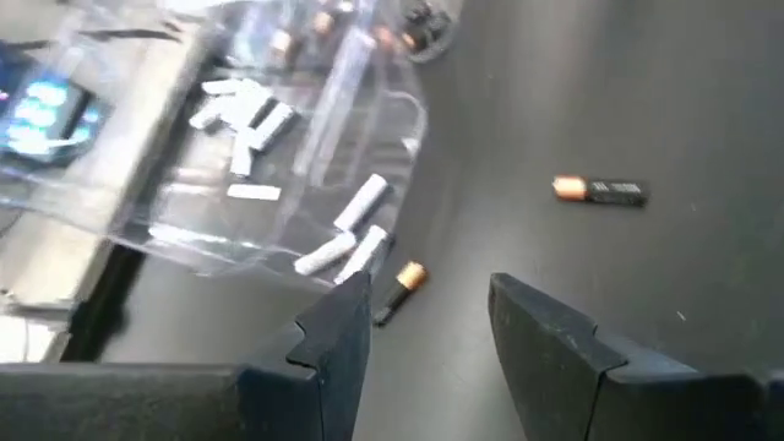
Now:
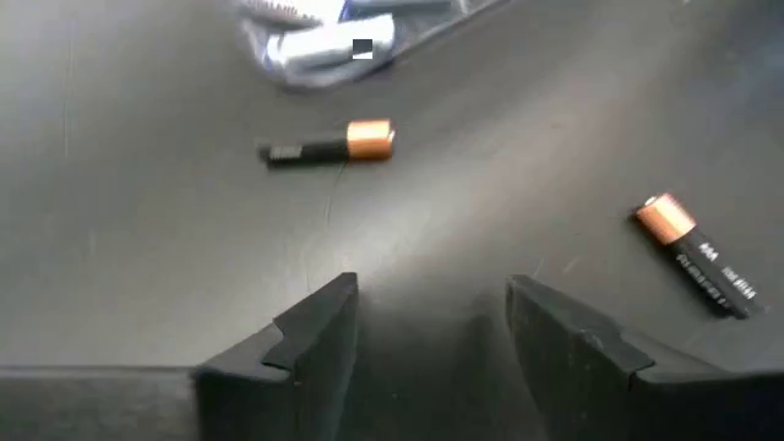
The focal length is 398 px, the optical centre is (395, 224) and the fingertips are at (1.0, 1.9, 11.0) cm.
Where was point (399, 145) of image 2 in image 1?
[428, 266]
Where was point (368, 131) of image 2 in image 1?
[408, 272]
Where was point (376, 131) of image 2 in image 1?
[412, 269]
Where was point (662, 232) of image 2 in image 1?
[576, 195]
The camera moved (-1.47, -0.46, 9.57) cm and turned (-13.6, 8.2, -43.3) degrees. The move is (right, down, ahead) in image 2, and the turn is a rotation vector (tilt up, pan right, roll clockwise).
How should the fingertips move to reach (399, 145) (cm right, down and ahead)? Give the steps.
Same point in image 1: (428, 266)
Lens distortion: small
Without the rotation = (428, 266) rotated by (13.6, -8.2, 43.3) degrees = (372, 170)
Shift in x = 372 - 399 = -27 px
Pixels from centre = 372 - 395 = -23 px
Depth = (focal length * move right - pixels from centre * move ahead) / shift = (398 * (-1.47) - (-23) * 9.57) / (-27) = (-585.06 - (-220.11)) / (-27) = -364.95 / (-27) = 13.5 cm
Right of the camera = (x - centre x) * depth / focal length = (399 - 395) * 13.5 / 398 = 0.1 cm
Down from the camera = (y - centre y) * depth / focal length = (145 - 224) * 13.5 / 398 = -2.7 cm
Offset = (right, down, depth) - fingertips = (0.1, -2.7, 13.5) - (1.0, 1.9, 11.0) = (-0.9, -4.6, 2.5) cm
Between the fingers? no
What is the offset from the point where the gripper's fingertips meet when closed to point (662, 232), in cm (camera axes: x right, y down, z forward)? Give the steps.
Same point in image 1: (576, 195)
Lens distortion: small
Without the rotation = (576, 195) rotated by (13.6, -8.2, 43.3) degrees = (522, 218)
Shift in x = 522 - 662 = -140 px
Pixels from centre = 522 - 395 = 127 px
Depth = (focal length * move right - pixels from centre * move ahead) / shift = (398 * (-1.47) - 127 * 9.57) / (-140) = (-585.06 - 1215.39) / (-140) = -1800.45 / (-140) = 12.9 cm
Right of the camera ~ 8.8 cm
Down from the camera ~ 0.3 cm
Offset = (right, down, depth) - fingertips = (8.8, 0.3, 12.9) - (1.0, 1.9, 11.0) = (7.8, -1.6, 1.9) cm
Between the fingers? no
